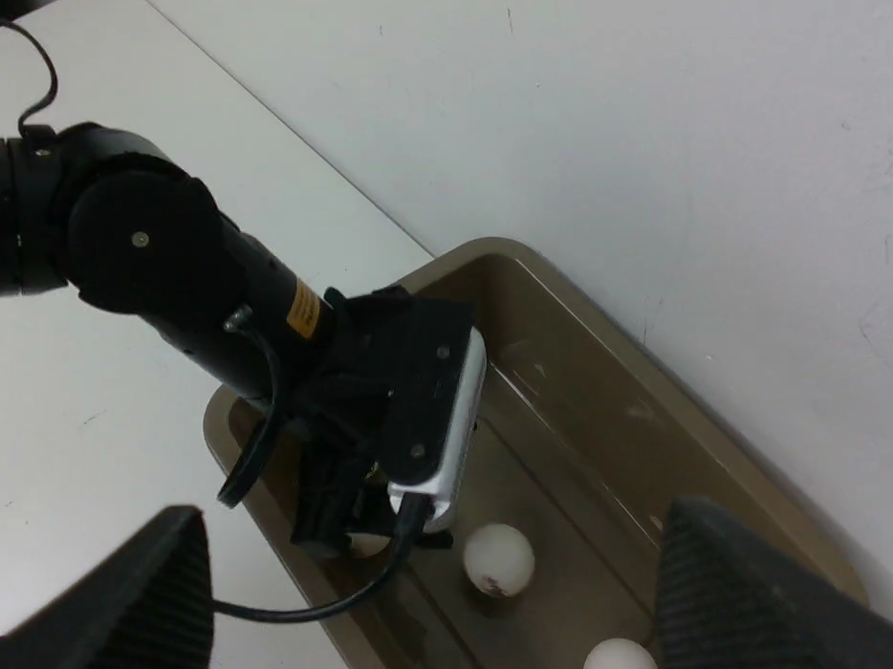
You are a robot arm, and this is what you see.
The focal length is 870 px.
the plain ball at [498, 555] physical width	4.0 centimetres
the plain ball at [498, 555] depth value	49.8 centimetres
